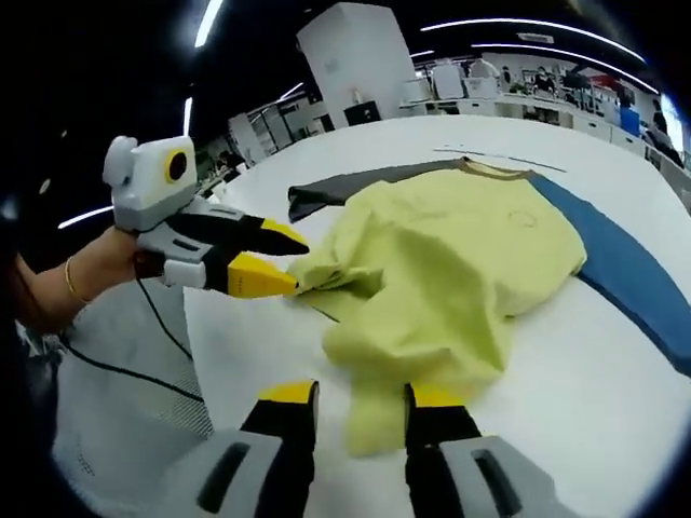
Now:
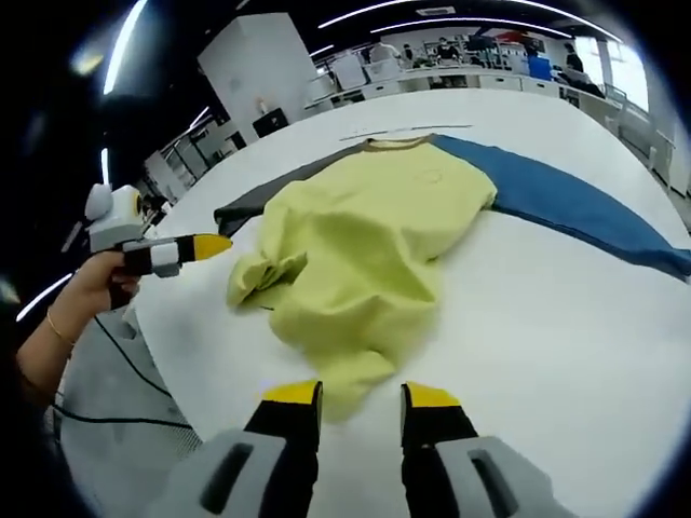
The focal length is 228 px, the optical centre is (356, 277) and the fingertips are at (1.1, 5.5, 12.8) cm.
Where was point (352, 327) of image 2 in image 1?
[410, 374]
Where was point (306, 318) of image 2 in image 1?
[365, 351]
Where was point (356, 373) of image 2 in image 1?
[395, 418]
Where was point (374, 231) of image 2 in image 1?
[459, 267]
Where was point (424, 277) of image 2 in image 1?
[500, 340]
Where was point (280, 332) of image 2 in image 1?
[330, 353]
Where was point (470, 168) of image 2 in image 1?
[564, 222]
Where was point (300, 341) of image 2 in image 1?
[350, 369]
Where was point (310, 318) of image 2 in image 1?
[370, 352]
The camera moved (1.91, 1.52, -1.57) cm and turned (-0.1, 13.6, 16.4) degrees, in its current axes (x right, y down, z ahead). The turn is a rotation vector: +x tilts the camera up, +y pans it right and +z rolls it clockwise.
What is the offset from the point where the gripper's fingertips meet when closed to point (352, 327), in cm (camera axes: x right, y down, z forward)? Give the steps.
Match in image 1: (410, 374)
Lens distortion: too large to triangulate
Estimated depth ≈ 13.6 cm
Right of the camera = (x - centre x) * depth / focal length = (352 - 356) * 13.6 / 228 = -0.2 cm
Down from the camera = (y - centre y) * depth / focal length = (327 - 277) * 13.6 / 228 = 3.0 cm
Offset = (right, down, depth) - fingertips = (-0.2, 3.0, 13.6) - (1.1, 5.5, 12.8) = (-1.3, -2.5, 0.8) cm
Between the fingers? no
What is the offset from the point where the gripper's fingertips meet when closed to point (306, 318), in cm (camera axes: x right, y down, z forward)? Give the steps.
Match in image 1: (365, 351)
Lens distortion: small
Corrected for the turn = (365, 351) rotated by (0.1, -13.6, -16.4) degrees = (332, 353)
Shift in y = 353 - 318 = 35 px
Pixels from centre = 353 - 277 = 76 px
Depth = (focal length * move down - pixels from centre * move ahead) / shift = (228 * 1.52 - 76 * (-1.57)) / 35 = (346.56 - (-119.32)) / 35 = 465.88 / 35 = 13.3 cm
Right of the camera = (x - centre x) * depth / focal length = (306 - 356) * 13.3 / 228 = -2.9 cm
Down from the camera = (y - centre y) * depth / focal length = (318 - 277) * 13.3 / 228 = 2.4 cm
Offset = (right, down, depth) - fingertips = (-2.9, 2.4, 13.3) - (1.1, 5.5, 12.8) = (-4.0, -3.1, 0.5) cm
Between the fingers? no
